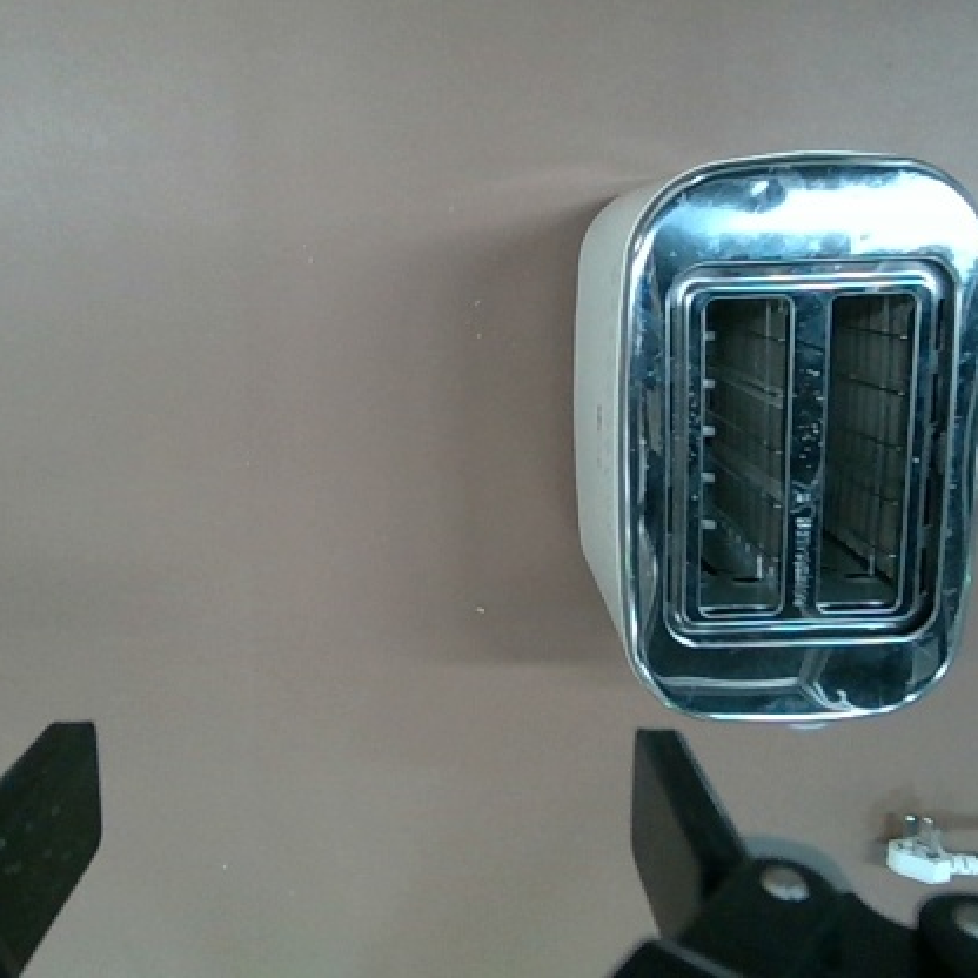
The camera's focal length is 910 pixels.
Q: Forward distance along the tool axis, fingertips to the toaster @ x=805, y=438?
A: approximately 9 in
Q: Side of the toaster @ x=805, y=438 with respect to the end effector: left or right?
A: right
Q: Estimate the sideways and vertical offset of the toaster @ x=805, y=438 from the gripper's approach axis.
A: right by 7 in, then up by 1 in
